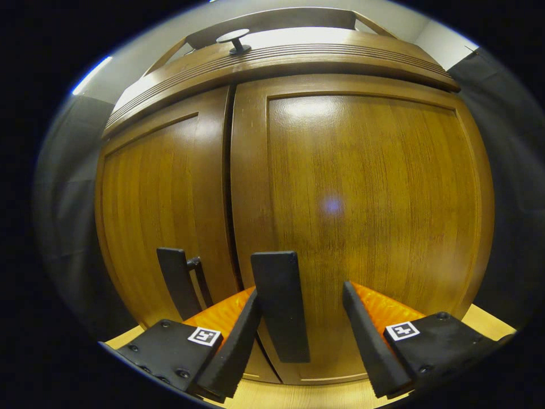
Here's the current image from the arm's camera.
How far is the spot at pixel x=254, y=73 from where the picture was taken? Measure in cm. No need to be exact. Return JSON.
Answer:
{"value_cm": 15}
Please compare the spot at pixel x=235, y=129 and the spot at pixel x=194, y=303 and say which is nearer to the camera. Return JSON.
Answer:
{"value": "spot at pixel x=194, y=303"}
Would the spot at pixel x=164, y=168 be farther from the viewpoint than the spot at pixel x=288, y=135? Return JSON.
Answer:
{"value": true}
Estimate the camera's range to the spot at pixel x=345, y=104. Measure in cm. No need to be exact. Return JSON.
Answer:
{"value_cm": 13}
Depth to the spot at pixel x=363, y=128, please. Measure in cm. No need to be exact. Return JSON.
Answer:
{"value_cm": 13}
